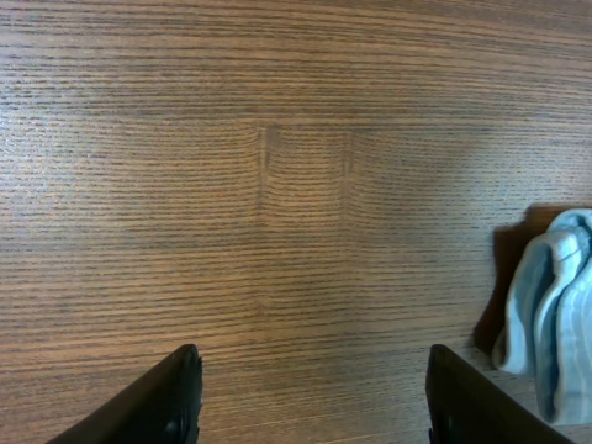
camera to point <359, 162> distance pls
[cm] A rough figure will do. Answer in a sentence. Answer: That's 17 cm.
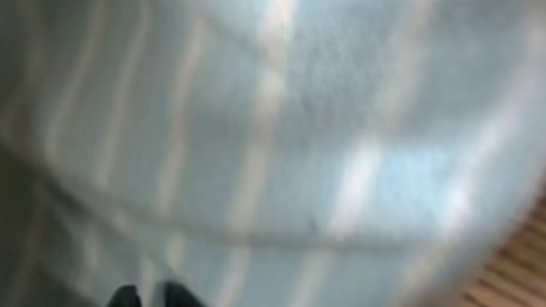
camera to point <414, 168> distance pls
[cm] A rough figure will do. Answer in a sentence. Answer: That's 8 cm.
